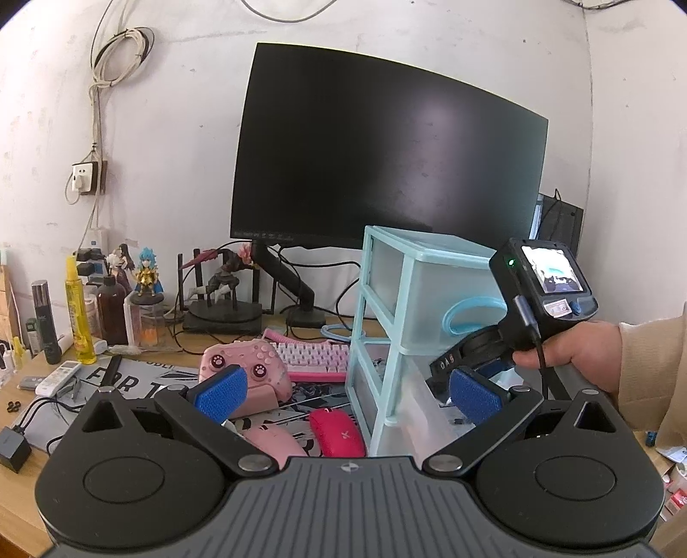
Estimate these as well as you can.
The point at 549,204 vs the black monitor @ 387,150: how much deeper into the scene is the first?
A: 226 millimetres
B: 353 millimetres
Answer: A
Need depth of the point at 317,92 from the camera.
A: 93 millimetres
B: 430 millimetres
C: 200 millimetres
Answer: B
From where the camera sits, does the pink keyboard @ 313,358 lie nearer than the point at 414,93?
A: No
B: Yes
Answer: A
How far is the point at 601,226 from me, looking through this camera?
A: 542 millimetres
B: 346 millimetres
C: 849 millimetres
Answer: C
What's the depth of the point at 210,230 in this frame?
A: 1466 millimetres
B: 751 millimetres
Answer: B
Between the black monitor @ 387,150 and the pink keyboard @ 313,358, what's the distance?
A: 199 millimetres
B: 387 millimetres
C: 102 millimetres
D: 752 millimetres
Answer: B
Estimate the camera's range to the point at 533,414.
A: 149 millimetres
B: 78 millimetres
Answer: B
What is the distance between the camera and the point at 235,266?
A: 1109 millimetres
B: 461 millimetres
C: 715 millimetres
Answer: C
